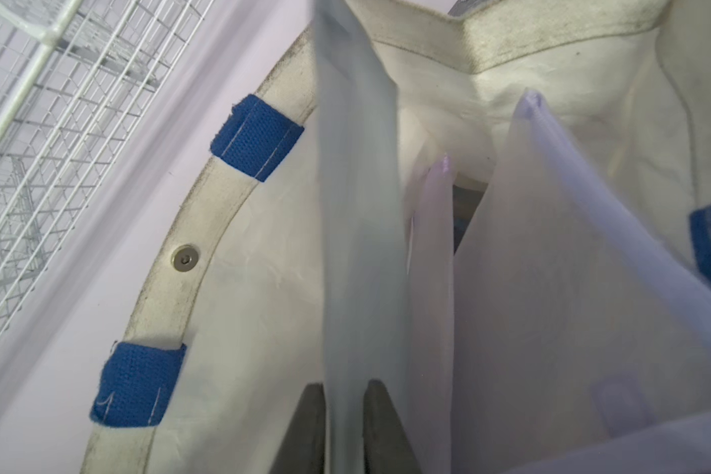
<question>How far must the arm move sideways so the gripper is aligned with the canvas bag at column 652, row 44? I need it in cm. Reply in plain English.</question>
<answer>Relative to the jaws, the side-to-side position of the canvas bag at column 652, row 44 is 10.4 cm right.</answer>
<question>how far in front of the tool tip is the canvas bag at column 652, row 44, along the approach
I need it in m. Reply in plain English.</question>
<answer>In the pointing direction, the distance still to close between the jaws and the canvas bag at column 652, row 44 is 0.058 m.</answer>
